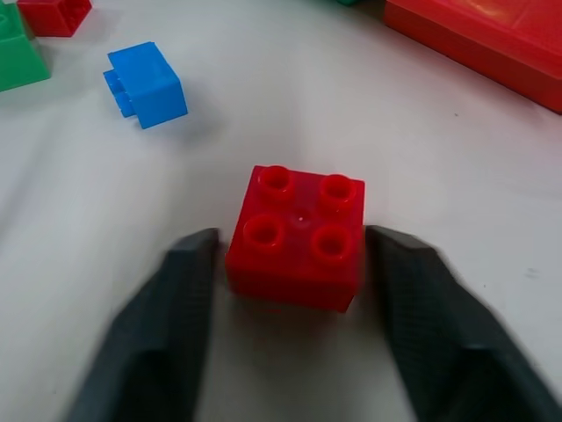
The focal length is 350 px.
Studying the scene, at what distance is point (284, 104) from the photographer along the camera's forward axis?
0.143 metres

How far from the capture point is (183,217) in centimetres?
10.9

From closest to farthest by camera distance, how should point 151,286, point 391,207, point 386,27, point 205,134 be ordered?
point 151,286, point 391,207, point 205,134, point 386,27

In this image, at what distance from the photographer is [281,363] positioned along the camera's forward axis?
0.277ft

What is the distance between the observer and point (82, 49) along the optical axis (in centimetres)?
16.7

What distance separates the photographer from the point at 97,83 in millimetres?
153

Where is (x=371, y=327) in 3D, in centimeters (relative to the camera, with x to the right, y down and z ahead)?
(2.4, 3.0, 8.8)

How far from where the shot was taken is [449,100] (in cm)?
14.0

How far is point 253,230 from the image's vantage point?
0.084m

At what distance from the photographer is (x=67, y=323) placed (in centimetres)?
9.2

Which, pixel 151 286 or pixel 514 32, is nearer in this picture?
pixel 151 286

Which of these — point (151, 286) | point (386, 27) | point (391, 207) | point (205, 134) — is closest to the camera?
point (151, 286)

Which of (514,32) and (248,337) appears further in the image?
(514,32)

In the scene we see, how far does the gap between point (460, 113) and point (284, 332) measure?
109 millimetres

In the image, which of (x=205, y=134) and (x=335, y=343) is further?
(x=205, y=134)

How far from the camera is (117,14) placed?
0.613 feet

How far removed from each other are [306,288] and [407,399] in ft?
0.108

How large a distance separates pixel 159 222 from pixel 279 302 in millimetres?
46

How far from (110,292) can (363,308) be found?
69mm

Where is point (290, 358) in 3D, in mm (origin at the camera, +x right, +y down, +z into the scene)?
(4, 37, 85)

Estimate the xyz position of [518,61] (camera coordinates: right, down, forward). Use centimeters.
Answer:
(9.2, -5.6, 13.0)

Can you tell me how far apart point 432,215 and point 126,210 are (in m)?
0.097

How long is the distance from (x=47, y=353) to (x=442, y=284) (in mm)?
96
